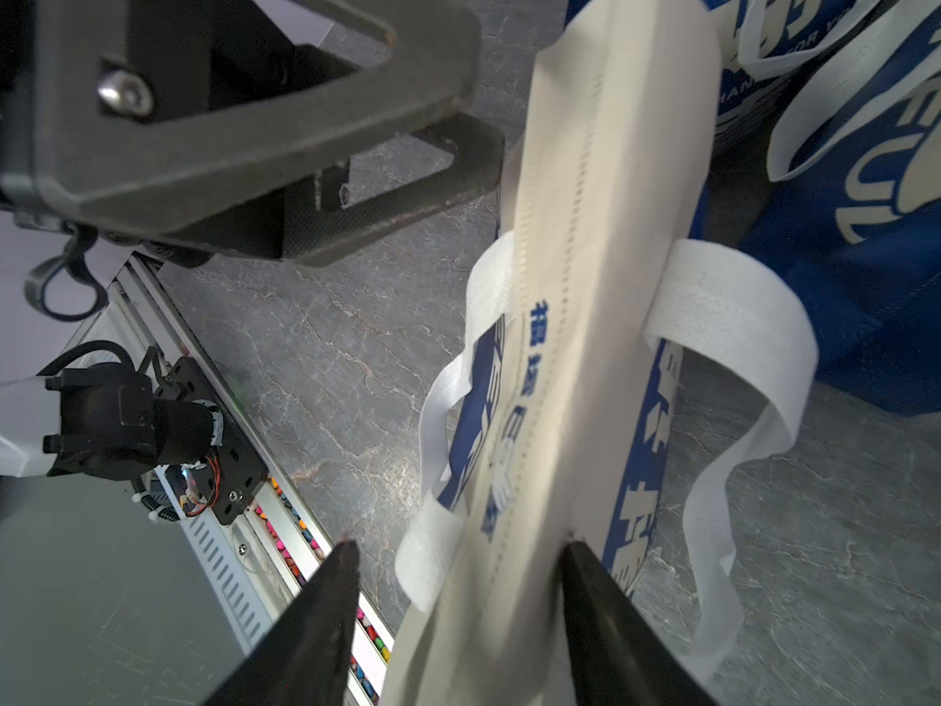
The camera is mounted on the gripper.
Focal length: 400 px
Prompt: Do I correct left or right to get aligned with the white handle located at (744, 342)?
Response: right

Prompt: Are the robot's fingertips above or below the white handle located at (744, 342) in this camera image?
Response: below

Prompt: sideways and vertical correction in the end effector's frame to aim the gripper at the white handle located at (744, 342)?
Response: right 2.6 in; up 1.9 in

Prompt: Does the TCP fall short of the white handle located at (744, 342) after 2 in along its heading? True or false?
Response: false

